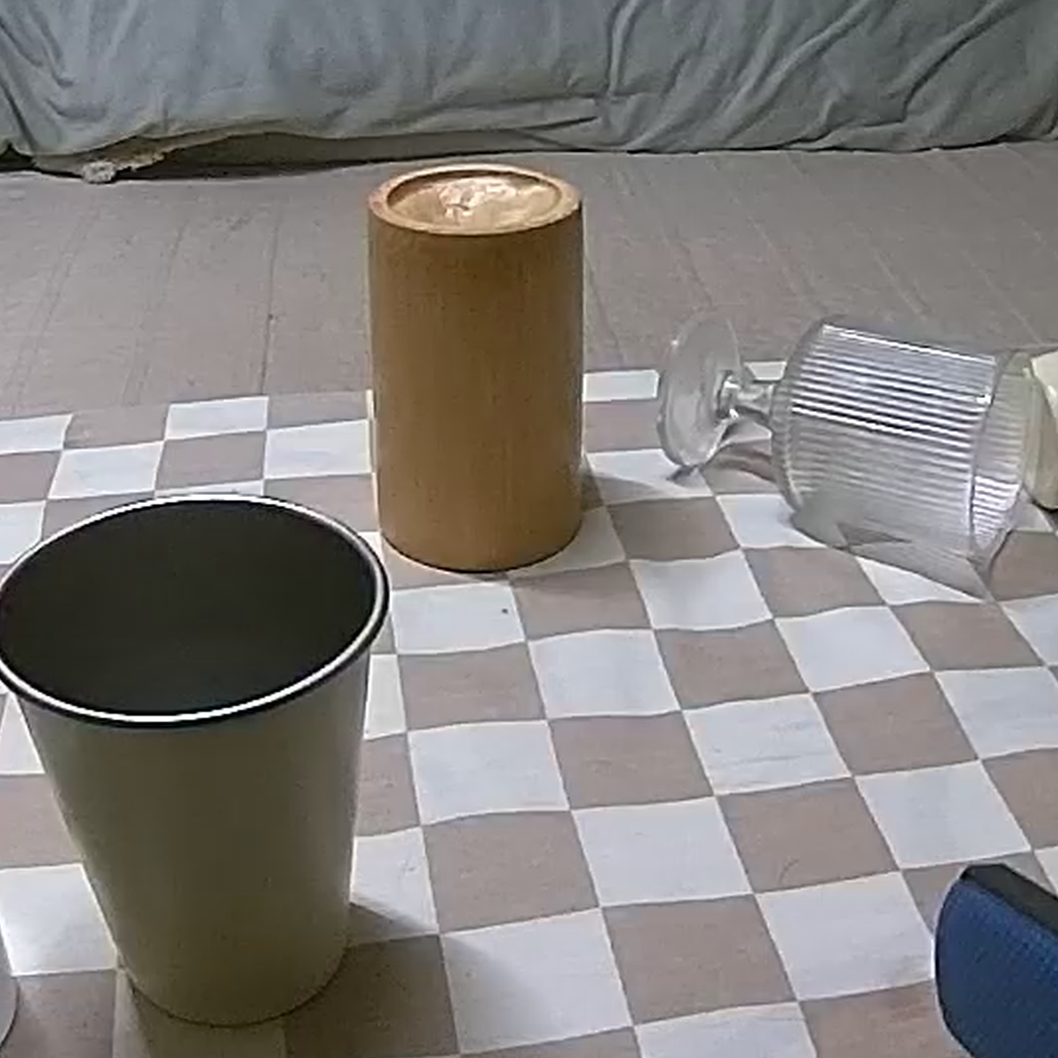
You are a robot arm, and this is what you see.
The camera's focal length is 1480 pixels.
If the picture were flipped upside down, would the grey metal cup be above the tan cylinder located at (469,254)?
yes
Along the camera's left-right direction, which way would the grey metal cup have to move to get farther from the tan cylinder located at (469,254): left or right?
left
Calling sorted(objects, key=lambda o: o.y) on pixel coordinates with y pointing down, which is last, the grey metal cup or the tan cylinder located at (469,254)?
the grey metal cup
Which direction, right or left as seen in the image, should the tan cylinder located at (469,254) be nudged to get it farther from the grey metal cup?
right
